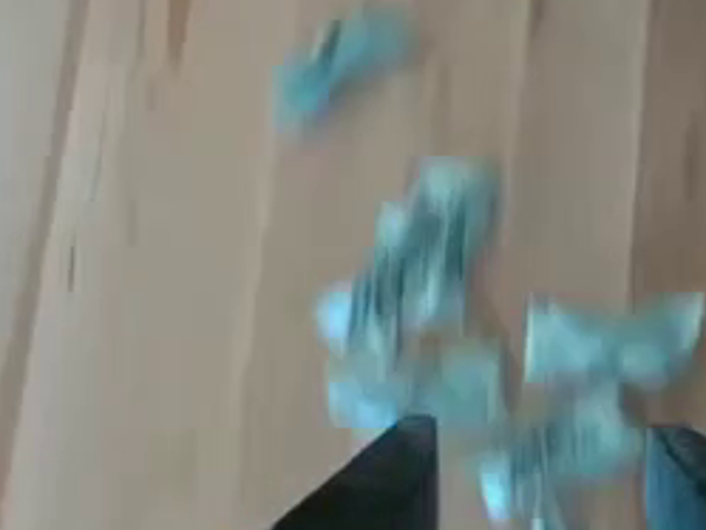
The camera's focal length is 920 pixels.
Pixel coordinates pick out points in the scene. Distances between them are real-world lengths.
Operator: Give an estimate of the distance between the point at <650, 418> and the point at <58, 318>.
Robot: 0.225 m
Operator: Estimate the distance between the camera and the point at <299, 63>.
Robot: 0.363 m
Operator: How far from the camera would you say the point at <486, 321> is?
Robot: 0.323 m
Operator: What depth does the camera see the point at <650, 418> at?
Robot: 0.301 m
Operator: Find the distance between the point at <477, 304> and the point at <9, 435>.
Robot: 0.184 m
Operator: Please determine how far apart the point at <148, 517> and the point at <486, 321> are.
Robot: 0.142 m
